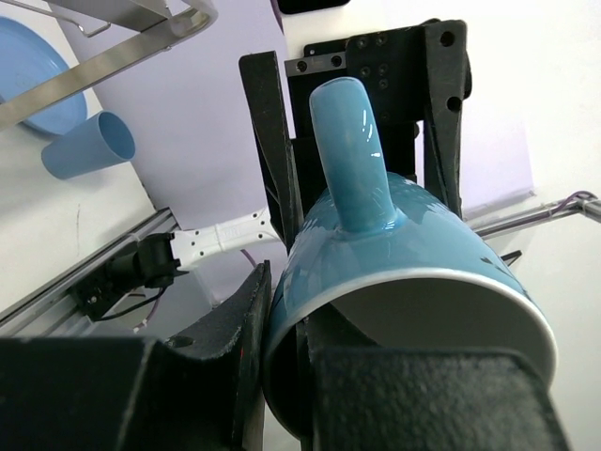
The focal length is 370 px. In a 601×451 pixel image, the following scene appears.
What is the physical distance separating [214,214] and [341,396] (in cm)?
92.5

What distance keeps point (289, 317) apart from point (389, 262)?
0.028 m

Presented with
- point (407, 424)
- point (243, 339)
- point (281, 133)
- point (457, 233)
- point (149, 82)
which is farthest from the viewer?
point (149, 82)

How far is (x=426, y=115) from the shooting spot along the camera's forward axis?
19.2 centimetres

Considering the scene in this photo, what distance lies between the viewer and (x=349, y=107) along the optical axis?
0.106m

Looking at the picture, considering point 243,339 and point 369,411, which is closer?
point 369,411

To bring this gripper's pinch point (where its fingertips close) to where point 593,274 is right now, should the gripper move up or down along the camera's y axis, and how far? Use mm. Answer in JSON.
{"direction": "down", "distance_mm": 111}

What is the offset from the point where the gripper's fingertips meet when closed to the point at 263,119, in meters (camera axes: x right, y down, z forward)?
(-0.013, -0.074, 0.044)

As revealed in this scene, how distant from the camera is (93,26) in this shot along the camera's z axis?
786 mm

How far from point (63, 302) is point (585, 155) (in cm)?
114.6

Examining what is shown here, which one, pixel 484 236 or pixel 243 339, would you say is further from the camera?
pixel 484 236

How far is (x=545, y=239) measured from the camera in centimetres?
96.6

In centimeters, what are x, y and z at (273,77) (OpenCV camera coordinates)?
(-1.3, -7.9, 19.3)

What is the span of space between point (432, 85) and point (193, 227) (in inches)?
32.99

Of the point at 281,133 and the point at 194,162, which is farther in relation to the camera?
the point at 194,162

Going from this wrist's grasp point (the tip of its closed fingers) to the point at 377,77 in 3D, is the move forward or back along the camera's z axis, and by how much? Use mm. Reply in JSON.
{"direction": "forward", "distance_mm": 54}

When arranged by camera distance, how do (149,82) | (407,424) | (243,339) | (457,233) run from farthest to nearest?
1. (149,82)
2. (457,233)
3. (243,339)
4. (407,424)

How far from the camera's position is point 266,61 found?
19.3 cm

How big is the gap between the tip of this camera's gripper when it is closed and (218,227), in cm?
47.2

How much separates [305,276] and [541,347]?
0.068 metres

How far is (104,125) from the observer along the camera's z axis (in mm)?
613

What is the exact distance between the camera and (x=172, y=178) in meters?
0.899

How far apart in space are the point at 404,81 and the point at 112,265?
1.973 ft

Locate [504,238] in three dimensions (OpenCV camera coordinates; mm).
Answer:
(548, 27, 972)

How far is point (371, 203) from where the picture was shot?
0.346 feet

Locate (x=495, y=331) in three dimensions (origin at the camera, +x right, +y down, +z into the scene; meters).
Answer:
(0.064, 0.034, 0.120)

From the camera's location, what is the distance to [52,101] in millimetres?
358
